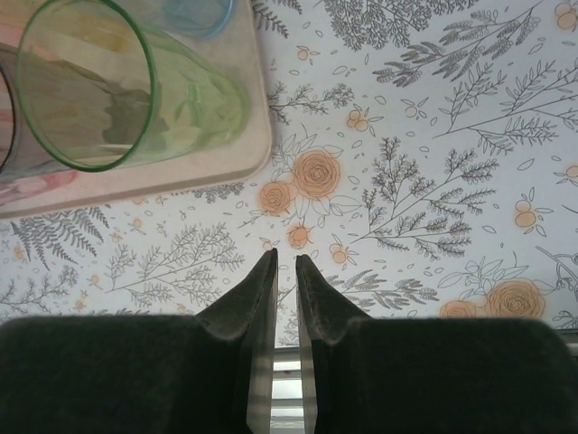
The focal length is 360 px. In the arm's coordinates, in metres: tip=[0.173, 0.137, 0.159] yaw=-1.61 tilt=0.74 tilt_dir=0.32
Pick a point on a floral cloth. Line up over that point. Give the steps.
Floral cloth: pixel (420, 174)
Going straight down, the gripper lands at: (346, 207)
Error right in the picture: about 0.055 m
Error up in the picture: about 0.028 m
Picture right, in the arm's axes = (cos(yaw), sin(yaw)) = (cos(-1.61), sin(-1.61)) = (-0.039, -0.999)
Picture up, in the arm's axes = (-sin(yaw), cos(yaw)) = (0.999, -0.039)
Move = error right * picture right + error up * picture up = 0.055 * (-0.039, -0.999) + 0.028 * (0.999, -0.039) = (0.026, -0.056) m
Goal = tip + move = (0.173, 0.137) + (0.026, -0.056) = (0.199, 0.081) m
Distance to move = sqrt(0.026^2 + (-0.056)^2) = 0.062 m
Lined up already (within 0.02 m)? 0.062 >= 0.02, so no
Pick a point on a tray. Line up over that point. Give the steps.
Tray: pixel (233, 51)
Going straight down, the gripper lands at: (346, 207)
Error right in the picture: about -0.094 m
Error up in the picture: about 0.124 m
Picture right, in the arm's axes = (cos(yaw), sin(yaw)) = (cos(-1.61), sin(-1.61)) = (-0.039, -0.999)
Picture up, in the arm's axes = (-sin(yaw), cos(yaw)) = (0.999, -0.039)
Move = error right * picture right + error up * picture up = -0.094 * (-0.039, -0.999) + 0.124 * (0.999, -0.039) = (0.128, 0.089) m
Goal = tip + move = (0.173, 0.137) + (0.128, 0.089) = (0.301, 0.226) m
Distance to move = sqrt(0.128^2 + 0.089^2) = 0.156 m
Lined up already (within 0.02 m)? 0.156 >= 0.02, so no
